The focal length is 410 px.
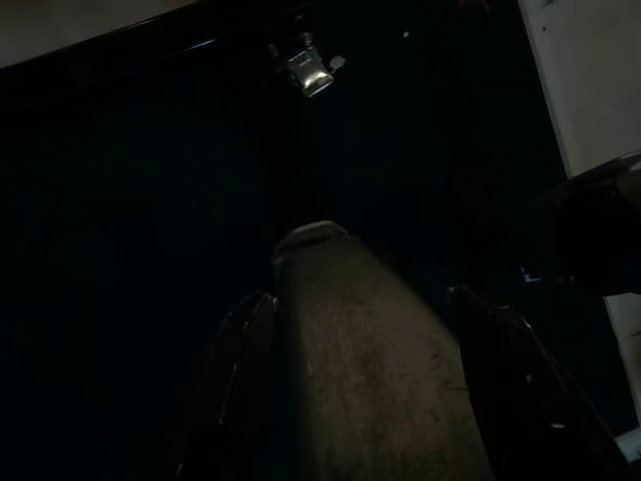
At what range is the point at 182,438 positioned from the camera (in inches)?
2.40

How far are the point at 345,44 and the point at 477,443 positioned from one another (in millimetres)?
199

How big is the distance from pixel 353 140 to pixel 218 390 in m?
0.180

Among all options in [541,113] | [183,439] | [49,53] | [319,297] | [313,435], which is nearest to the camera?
[183,439]

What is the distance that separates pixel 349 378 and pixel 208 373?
4.0 centimetres

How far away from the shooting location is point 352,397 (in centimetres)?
9.5

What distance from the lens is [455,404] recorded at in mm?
90

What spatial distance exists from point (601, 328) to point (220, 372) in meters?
0.285

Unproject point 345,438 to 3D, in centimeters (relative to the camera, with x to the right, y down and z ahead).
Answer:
(0.4, 4.2, 8.6)

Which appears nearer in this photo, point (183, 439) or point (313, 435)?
point (183, 439)

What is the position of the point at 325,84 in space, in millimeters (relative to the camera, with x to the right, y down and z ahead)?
(1, -79, 208)

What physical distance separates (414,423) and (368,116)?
17.5 centimetres

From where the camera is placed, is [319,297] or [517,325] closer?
[517,325]

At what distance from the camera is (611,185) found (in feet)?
0.516

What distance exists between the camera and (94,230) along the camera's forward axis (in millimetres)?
218

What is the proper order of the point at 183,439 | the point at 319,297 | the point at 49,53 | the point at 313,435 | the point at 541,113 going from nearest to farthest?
the point at 183,439 < the point at 313,435 < the point at 319,297 < the point at 49,53 < the point at 541,113

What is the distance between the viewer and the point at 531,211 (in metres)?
0.201

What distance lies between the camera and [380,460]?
3.21 inches

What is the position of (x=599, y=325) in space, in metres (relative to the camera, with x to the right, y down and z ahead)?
(0.182, 0.057, 0.268)

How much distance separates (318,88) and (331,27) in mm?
36

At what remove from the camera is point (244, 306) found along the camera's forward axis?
91 millimetres

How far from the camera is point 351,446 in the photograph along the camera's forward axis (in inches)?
3.33

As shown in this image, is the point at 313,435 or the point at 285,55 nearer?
the point at 313,435
